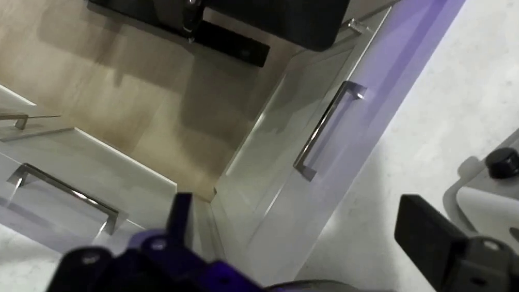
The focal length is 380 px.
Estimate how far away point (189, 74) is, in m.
1.264
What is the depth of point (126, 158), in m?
1.142
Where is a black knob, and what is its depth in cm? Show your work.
Pixel: (506, 163)
Edge pixels: (503, 148), (508, 178)
Apparent size = sqrt((508 - 503)^2 + (178 - 148)^2) = 30 px
True size ≈ 2.7 cm
Distance = focal length * true size / apparent size = 380 * 2.7 / 30 = 34.2 cm
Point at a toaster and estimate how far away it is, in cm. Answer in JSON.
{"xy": [498, 209], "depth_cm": 31.3}
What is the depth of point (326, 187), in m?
0.449
